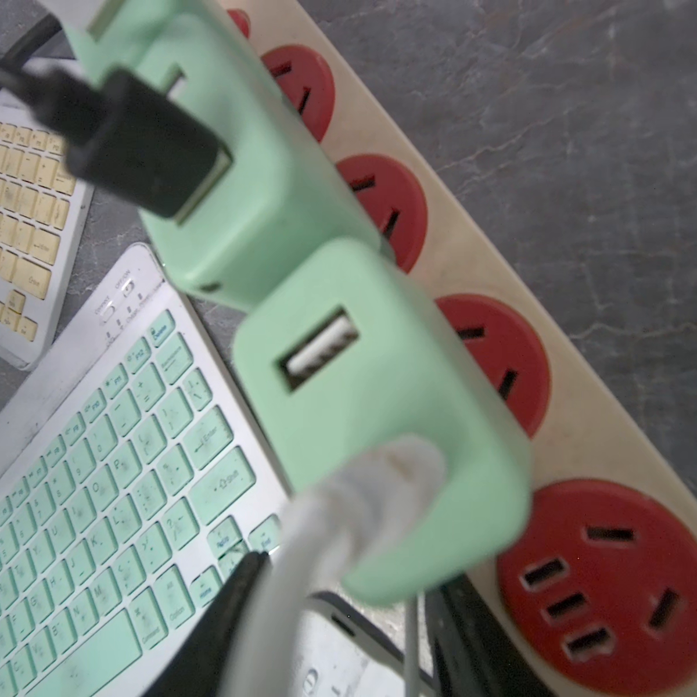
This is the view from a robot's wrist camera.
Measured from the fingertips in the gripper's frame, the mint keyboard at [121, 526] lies 9.5 cm to the left, 4.7 cm down and 5.1 cm forward.
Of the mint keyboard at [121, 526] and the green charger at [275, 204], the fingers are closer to the green charger.
